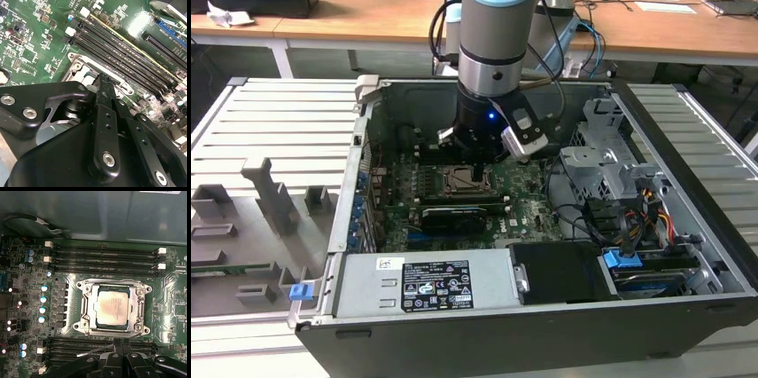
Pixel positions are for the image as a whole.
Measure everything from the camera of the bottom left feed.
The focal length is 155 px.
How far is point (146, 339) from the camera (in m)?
0.207
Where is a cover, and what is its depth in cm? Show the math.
Position in the image: (86, 308)
Edges: (110, 337), (113, 279)
Size in pixels = √((113 - 110)² + (337 - 279)²) = 58 px
True size ≈ 7.7 cm
Depth = focal length · true size / size in pixels = 155 · 7.7 / 58 = 20.6 cm
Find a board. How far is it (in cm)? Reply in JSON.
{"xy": [175, 308], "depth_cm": 21.0}
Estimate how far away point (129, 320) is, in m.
0.200
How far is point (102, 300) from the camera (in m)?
0.202
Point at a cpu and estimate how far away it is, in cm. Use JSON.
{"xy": [113, 307], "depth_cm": 20.1}
